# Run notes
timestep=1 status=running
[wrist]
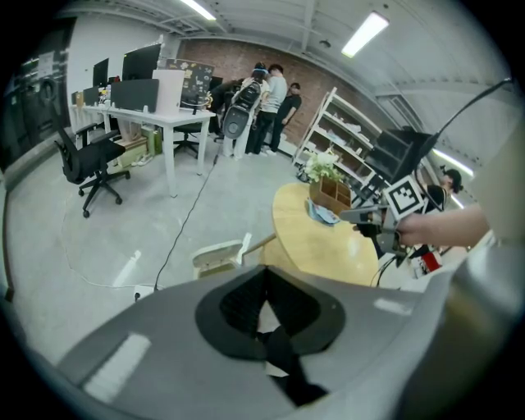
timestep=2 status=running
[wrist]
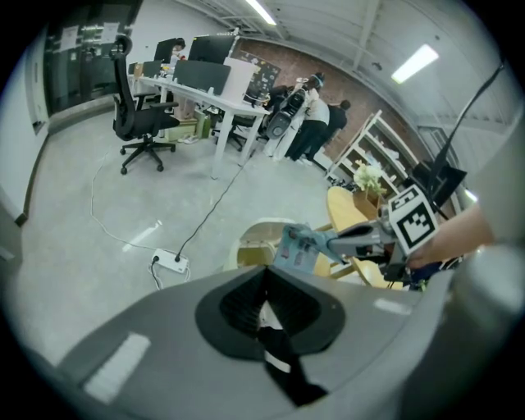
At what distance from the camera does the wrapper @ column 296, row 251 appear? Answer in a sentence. In this image, the depth of the wrapper @ column 296, row 251 is roughly 30.1 cm.
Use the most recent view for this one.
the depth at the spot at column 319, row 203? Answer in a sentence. Seen from the camera, the spot at column 319, row 203 lies at a depth of 191.9 cm.
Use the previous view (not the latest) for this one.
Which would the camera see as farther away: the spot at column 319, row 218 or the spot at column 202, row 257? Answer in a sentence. Of the spot at column 319, row 218 and the spot at column 202, row 257, the camera is farther from the spot at column 319, row 218.
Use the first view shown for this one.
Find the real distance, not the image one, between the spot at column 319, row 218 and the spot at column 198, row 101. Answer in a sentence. A straight line from the spot at column 319, row 218 to the spot at column 198, row 101 would be 126.0 cm long.
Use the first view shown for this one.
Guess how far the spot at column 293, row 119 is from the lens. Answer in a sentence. The estimated depth of the spot at column 293, row 119 from the camera is 285.7 cm.
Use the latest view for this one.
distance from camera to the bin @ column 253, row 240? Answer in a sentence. The image puts the bin @ column 253, row 240 at a depth of 54.7 cm.
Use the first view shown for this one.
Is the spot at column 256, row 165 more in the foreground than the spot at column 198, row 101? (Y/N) N.
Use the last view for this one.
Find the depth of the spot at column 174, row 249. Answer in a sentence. The spot at column 174, row 249 appears at a camera distance of 69.2 cm.
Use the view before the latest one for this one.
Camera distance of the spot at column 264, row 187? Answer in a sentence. From the lens, the spot at column 264, row 187 is about 181.0 cm away.
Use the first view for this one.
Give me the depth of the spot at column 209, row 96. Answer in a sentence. The spot at column 209, row 96 sits 89.2 cm from the camera.
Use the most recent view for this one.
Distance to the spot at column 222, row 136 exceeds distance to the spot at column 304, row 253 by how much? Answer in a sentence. Behind the spot at column 304, row 253, at a greater camera distance, sits the spot at column 222, row 136, by 63.7 cm.
